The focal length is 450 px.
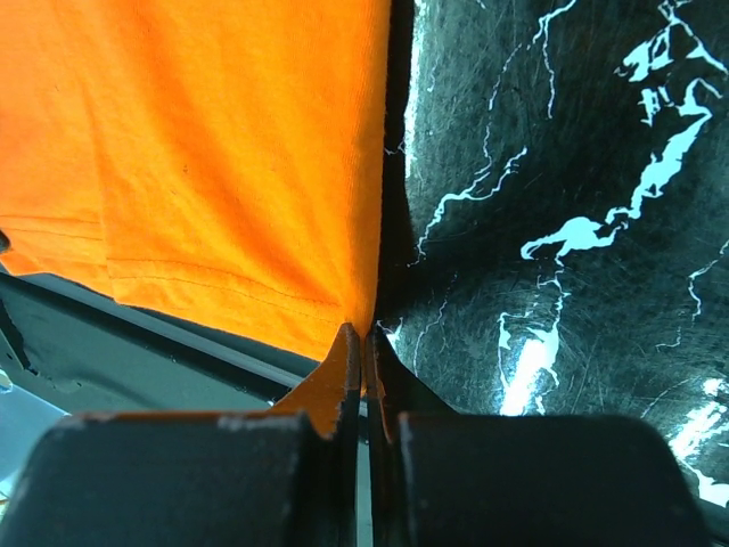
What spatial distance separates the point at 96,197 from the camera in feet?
0.588

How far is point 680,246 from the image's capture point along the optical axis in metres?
0.104

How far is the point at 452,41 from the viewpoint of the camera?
0.102m

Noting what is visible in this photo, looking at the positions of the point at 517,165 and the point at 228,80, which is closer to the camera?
the point at 517,165

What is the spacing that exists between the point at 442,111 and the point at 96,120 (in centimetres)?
12.7

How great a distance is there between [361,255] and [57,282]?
21.5 cm

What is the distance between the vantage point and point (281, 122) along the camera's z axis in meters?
0.131

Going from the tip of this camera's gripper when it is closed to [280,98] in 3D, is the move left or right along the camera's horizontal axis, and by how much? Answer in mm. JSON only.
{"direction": "left", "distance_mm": 24}

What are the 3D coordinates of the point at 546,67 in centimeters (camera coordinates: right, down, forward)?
(3.9, -4.6, 9.7)

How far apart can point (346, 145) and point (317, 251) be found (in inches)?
1.47

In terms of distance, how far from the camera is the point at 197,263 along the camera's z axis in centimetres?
17.0

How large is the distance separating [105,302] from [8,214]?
6.6 centimetres

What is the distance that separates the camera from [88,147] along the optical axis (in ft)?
0.556

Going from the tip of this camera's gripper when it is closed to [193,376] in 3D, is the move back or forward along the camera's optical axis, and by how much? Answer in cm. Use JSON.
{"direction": "forward", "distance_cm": 8.6}

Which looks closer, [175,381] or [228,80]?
[228,80]

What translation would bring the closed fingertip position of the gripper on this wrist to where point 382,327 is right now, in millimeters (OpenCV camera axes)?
(6, -2, 11)

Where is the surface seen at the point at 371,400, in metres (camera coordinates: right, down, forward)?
(0.001, 0.024, 0.088)

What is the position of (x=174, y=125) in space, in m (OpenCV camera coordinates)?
(-0.064, -0.050, 0.145)

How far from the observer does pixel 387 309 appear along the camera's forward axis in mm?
154

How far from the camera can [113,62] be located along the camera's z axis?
14.2 cm

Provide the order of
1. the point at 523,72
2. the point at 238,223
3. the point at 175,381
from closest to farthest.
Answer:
the point at 523,72 → the point at 238,223 → the point at 175,381

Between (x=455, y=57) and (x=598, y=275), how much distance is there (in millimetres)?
66

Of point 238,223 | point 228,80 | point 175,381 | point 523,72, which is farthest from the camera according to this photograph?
point 175,381

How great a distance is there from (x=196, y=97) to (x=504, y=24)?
93 mm

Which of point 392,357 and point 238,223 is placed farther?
point 238,223

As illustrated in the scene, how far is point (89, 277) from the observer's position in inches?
8.18

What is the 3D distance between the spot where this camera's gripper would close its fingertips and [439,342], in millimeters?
26
